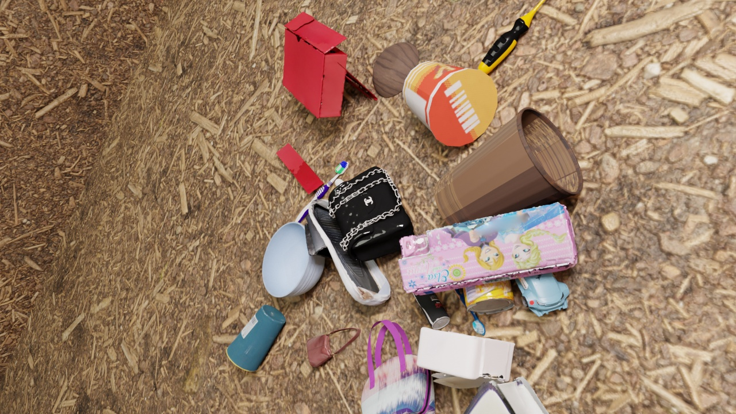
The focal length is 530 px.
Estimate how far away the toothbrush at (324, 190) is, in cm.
111.8
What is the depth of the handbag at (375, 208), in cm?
90.6
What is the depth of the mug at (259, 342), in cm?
108.7
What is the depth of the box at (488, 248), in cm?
69.3
